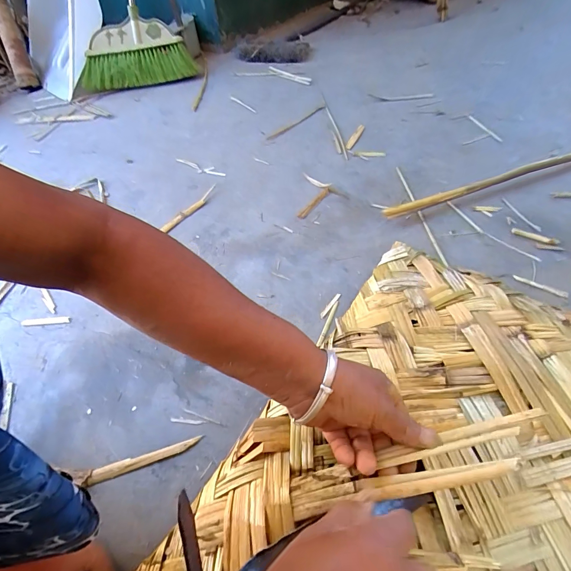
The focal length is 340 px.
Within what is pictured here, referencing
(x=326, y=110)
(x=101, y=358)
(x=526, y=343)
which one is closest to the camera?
(x=526, y=343)

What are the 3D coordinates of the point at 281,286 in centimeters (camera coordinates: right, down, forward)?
(-0.6, 0.1, 52.3)

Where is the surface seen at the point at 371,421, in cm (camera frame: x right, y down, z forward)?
(7.0, 11.0, 27.4)

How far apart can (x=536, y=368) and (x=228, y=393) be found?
353mm

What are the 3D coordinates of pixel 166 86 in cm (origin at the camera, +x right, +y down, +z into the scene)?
(-37.6, -62.6, 106.6)

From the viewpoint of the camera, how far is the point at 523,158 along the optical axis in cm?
70.7

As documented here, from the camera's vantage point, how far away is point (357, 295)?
47.4cm

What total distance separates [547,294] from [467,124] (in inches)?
18.52

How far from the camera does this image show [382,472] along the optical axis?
28.2cm

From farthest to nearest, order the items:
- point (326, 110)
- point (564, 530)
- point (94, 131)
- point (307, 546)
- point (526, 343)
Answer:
point (94, 131) > point (326, 110) > point (526, 343) > point (564, 530) > point (307, 546)

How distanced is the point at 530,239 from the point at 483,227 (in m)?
0.07

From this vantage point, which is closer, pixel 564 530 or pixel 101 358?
pixel 564 530

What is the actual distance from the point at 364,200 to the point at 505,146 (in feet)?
1.16

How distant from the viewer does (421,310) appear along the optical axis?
1.412ft

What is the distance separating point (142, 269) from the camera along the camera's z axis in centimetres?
25.5

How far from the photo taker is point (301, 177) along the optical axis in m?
0.69

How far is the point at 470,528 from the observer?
1.013 feet

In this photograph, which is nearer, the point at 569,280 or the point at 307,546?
the point at 307,546

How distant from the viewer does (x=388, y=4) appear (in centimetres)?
143.1

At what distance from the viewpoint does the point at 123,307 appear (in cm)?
26.6

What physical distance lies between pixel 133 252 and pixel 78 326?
320 mm

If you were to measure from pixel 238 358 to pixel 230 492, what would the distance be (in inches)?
5.84

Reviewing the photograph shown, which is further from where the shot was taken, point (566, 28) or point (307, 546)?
point (566, 28)
